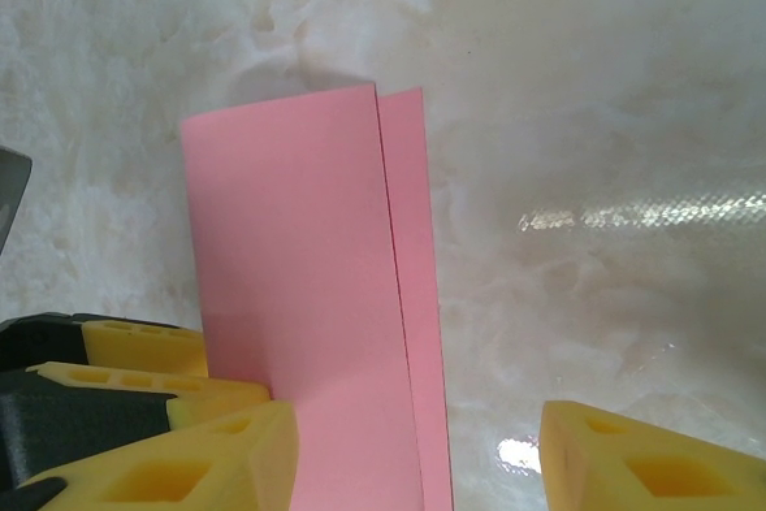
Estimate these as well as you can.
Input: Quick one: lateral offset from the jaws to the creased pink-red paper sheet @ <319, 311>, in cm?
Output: 3.0 left
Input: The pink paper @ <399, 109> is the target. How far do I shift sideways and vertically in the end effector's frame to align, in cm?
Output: 0.5 left / 4.0 up
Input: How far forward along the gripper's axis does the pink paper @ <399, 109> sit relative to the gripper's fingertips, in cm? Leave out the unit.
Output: 7.8
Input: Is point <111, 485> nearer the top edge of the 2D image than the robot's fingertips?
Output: no
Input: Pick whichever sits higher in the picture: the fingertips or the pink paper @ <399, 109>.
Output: the pink paper @ <399, 109>
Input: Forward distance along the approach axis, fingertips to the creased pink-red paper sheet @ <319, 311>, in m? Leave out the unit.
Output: 0.059
